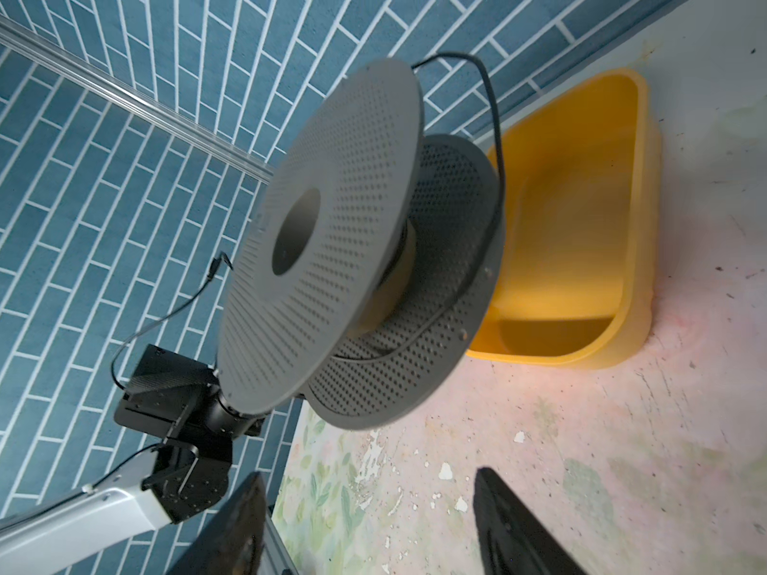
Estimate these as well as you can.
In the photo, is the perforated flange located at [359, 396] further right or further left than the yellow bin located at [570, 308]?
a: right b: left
b
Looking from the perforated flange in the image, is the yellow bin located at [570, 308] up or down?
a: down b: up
b
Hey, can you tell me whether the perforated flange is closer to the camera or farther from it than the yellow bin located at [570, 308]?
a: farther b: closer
b
